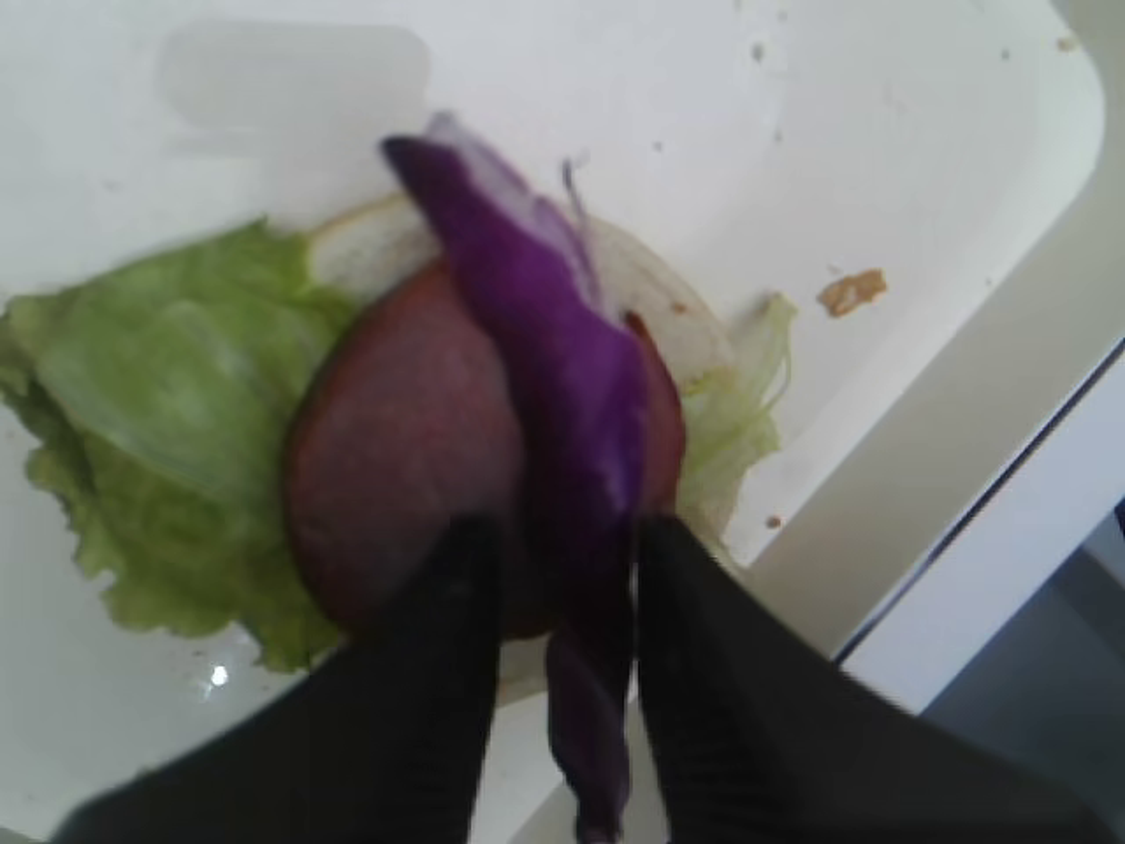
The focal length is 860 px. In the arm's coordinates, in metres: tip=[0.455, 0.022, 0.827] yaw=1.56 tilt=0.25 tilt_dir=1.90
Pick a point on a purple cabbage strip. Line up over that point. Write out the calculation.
Purple cabbage strip: at (517, 259)
Spot straight below the gripper: (571, 580)
Gap right in the image ≈ -0.006 m
Gap up in the image ≈ 0.045 m
Image right, in the arm's axes = (cos(yaw), sin(yaw)) = (cos(1.56), sin(1.56)) = (0.011, 1.000)
Image up, in the arm's axes = (-sin(yaw), cos(yaw)) = (-1.000, 0.011)
Move = gap right × image right + gap up × image up = -0.006 × (0.011, 1.000) + 0.045 × (-1.000, 0.011) = (-0.045, -0.006) m
New position = tip + move = (0.455, 0.022) + (-0.045, -0.006) = (0.410, 0.016) m
Distance to move = √((-0.045)² + (-0.006)²) = 0.045 m
Lined up before moving (within 0.02 m)? 0.045 ≥ 0.02, so no
